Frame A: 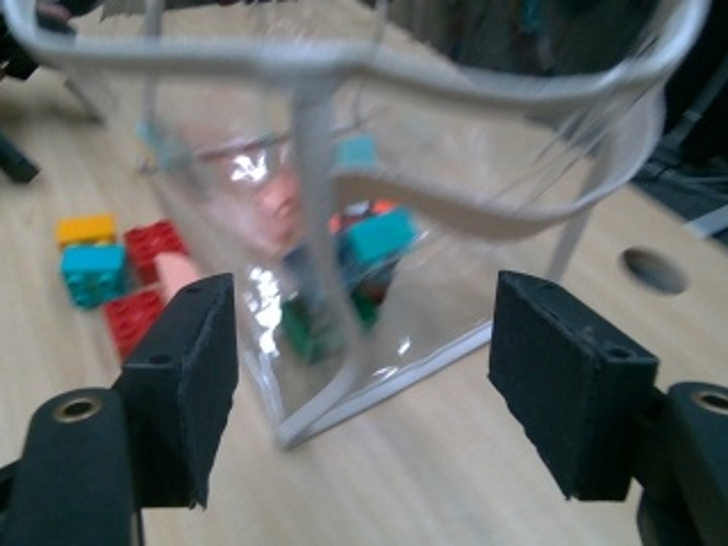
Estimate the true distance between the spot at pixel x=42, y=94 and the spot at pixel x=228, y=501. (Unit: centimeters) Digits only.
39.0
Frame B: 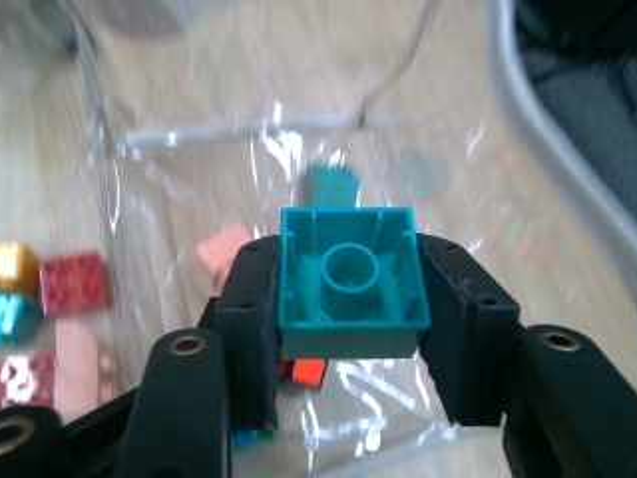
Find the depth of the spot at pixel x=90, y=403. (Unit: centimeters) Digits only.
21.0
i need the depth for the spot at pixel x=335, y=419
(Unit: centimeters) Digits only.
26.9
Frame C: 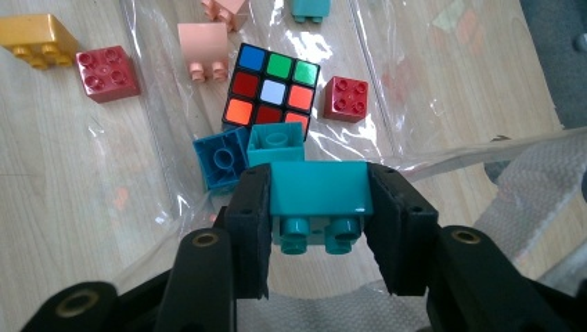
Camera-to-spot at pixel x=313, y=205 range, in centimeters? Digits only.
8.5
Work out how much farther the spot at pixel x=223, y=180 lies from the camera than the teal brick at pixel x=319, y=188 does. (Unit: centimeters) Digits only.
10.6
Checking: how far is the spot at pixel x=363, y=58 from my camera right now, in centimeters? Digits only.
27.7
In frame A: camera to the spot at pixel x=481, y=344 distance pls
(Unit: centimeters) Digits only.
31.0
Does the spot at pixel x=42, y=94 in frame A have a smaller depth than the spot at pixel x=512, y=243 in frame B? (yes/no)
no
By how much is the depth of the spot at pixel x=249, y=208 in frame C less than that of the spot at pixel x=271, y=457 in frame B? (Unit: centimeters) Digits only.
18.1
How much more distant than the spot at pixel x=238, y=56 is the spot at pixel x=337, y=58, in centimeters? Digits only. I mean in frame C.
7.6
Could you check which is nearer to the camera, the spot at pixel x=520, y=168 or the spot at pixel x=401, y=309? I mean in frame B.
spot at pixel x=401, y=309
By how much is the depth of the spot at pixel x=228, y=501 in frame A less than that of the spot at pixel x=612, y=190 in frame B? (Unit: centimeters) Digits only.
107.9
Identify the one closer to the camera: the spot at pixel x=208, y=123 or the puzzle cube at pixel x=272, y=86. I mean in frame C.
puzzle cube at pixel x=272, y=86
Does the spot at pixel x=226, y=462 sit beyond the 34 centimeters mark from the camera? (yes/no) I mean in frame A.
no
